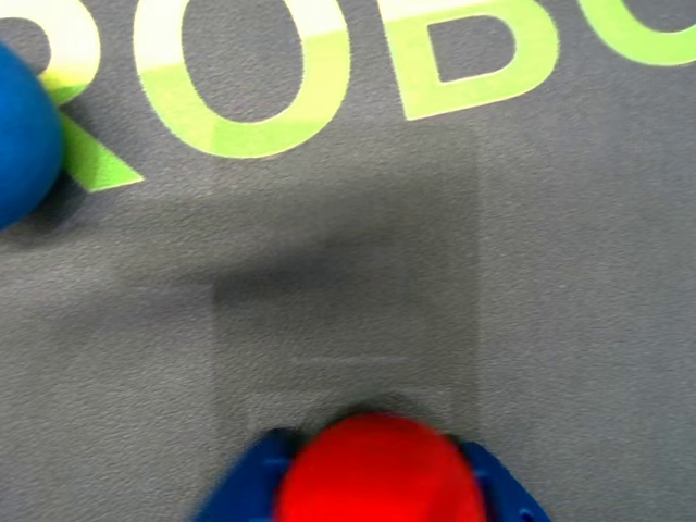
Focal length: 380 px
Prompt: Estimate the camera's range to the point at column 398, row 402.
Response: 107 mm

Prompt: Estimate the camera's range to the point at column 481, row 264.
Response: 108 mm

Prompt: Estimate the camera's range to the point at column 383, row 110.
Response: 106 mm

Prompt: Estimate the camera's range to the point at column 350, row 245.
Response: 106 mm

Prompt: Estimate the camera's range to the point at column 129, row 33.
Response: 102 mm

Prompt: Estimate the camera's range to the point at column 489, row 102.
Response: 108 mm

